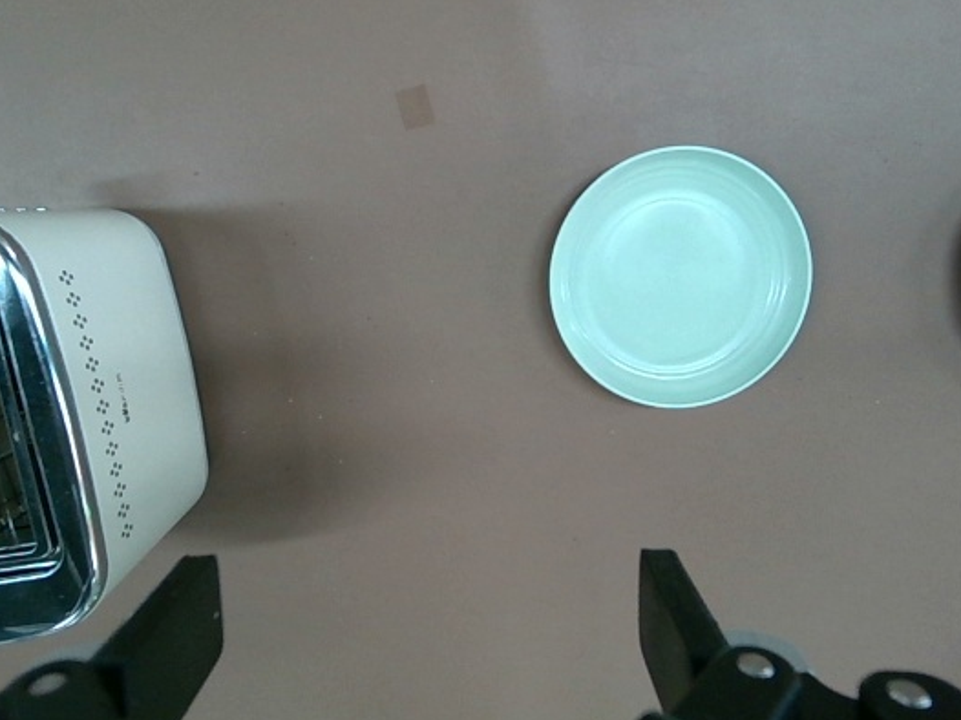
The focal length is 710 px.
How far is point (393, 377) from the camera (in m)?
0.570
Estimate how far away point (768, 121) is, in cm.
54.2
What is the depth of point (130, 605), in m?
0.599
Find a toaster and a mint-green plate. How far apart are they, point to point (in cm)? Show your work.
Toaster: pixel (48, 439), depth ≈ 39.1 cm
Mint-green plate: pixel (682, 273), depth ≈ 55.1 cm
Offset across the image ≈ 41.0 cm
Depth offset = 55.1 − 39.1 = 16.0 cm
Straight-line distance = √(offset across the image² + depth offset²) = √(41.0² + 16.0²) = 44.0 cm
